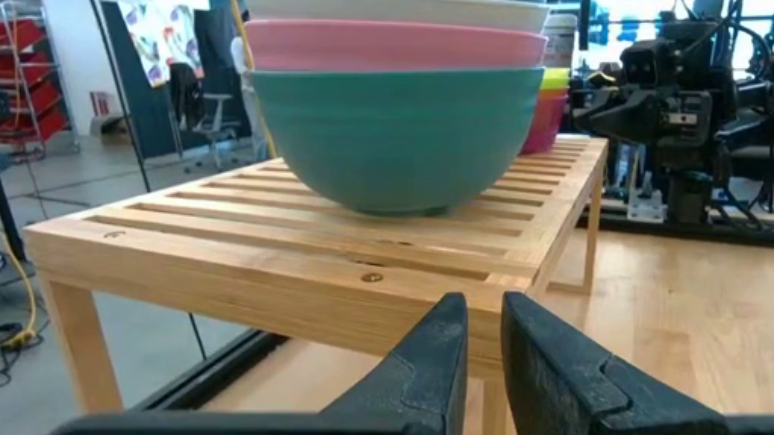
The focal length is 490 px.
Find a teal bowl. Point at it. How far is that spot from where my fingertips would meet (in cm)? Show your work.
Where the fingertips would meet: pixel (487, 322), depth ≈ 11.0 cm
Teal bowl: pixel (399, 141), depth ≈ 19.7 cm
Ahead = object depth − fingertip depth = 19.7 − 11.0 = 8.7 cm
Right of the fingertips ≈ -2.7 cm
Down from the fingertips ≈ -5.7 cm
Distance = √(ahead² + right² + down²) = √(8.7² + (-2.7)² + (-5.7)²) = 10.7 cm
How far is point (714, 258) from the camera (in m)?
0.629
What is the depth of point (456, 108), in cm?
19.6
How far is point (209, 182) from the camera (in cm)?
33.1
